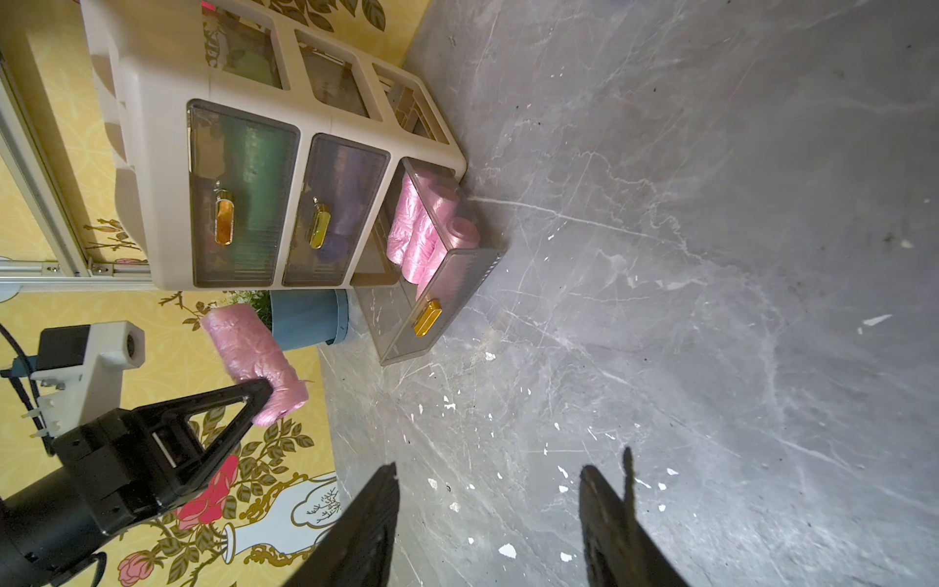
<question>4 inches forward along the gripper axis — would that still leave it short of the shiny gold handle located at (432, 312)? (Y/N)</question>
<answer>Y</answer>
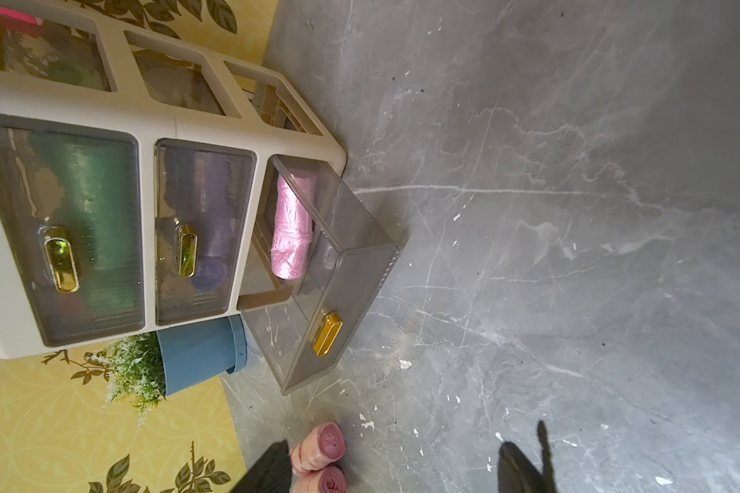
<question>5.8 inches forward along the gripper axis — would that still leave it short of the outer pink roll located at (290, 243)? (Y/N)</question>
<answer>Y</answer>
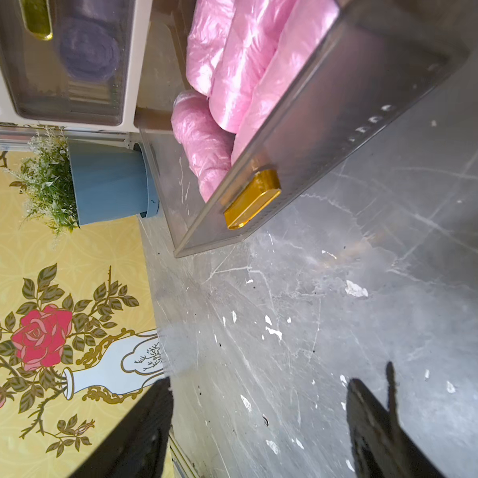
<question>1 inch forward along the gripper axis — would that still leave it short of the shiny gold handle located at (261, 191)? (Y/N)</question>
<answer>Y</answer>
